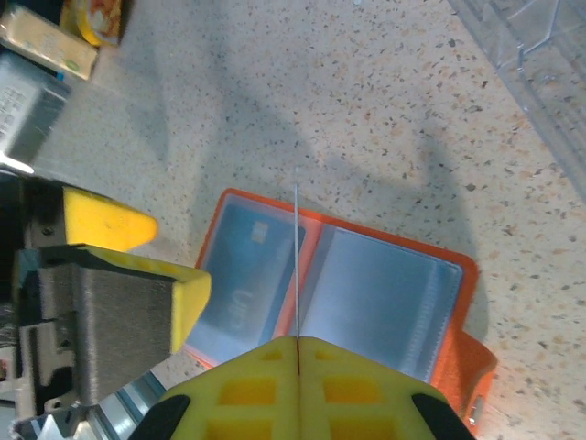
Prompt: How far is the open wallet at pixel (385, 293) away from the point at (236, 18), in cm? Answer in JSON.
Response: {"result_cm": 24.5}

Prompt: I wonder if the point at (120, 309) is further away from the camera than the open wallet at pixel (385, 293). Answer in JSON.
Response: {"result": false}

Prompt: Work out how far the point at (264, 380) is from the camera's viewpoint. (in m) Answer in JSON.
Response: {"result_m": 0.071}

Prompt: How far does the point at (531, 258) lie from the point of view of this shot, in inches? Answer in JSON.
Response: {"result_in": 5.4}

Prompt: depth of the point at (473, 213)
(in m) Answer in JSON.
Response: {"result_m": 0.154}

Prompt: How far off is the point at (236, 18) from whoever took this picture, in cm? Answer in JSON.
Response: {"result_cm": 28.3}

